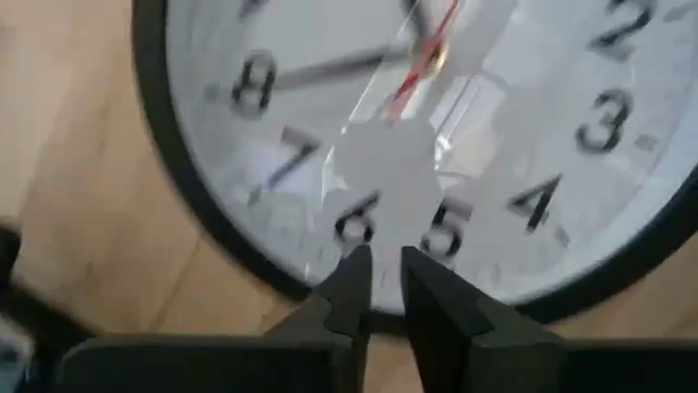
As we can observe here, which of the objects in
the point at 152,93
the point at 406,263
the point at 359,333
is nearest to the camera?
the point at 359,333

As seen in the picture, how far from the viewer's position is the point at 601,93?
14.5cm

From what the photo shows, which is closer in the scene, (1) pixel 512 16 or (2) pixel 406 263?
(2) pixel 406 263

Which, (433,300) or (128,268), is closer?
(433,300)

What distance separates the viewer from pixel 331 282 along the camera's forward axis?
0.257 ft

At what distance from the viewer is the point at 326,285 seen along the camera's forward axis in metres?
0.076

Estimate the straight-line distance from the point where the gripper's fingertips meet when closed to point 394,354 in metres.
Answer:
0.084

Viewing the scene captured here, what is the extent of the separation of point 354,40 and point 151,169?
0.367 feet

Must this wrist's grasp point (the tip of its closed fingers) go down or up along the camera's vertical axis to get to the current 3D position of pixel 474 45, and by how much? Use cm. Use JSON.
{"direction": "up", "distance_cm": 8.4}

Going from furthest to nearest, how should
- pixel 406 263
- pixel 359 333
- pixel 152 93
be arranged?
pixel 152 93
pixel 406 263
pixel 359 333

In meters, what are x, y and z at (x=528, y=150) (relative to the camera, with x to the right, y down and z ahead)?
(0.076, -0.021, 0.150)

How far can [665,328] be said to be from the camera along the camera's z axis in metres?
0.159

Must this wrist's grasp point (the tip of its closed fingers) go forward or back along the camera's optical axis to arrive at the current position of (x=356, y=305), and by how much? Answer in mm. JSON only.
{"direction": "back", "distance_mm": 42}

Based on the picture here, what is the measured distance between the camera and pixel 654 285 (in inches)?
6.05

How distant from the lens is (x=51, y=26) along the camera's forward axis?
0.540 feet

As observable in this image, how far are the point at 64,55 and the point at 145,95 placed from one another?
0.059m

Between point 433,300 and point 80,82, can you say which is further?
point 80,82

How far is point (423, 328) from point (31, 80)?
20.8cm

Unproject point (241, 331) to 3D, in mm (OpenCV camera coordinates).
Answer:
(-55, 66, 175)

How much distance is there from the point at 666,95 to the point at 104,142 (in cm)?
24.8

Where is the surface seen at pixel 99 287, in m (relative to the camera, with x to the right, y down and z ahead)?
(-0.127, 0.045, 0.177)

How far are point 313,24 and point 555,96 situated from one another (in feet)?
0.351

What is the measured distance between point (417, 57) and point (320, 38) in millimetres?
42

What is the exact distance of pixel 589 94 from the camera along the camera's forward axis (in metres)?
0.146

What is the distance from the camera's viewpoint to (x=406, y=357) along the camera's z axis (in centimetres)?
17.0

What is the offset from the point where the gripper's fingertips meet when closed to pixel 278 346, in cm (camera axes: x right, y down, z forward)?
(-1.7, -0.4, -7.5)

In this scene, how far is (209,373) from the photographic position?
0.118 feet
